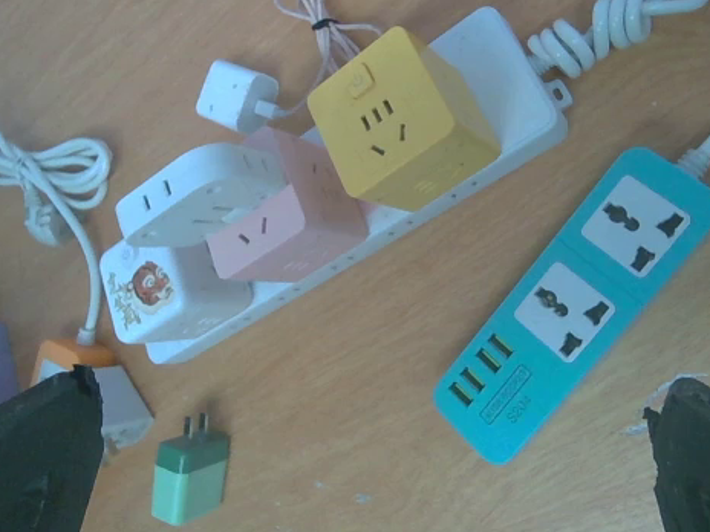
Out of the small green plug and the pink block at <311, 220>, the one positioned farther from the gripper's fingertips is the small green plug.
The answer for where the pink block at <311, 220> is vertically in the image relative to the white power strip is down.
Horizontal side of the white power strip where the fingertips appear: left
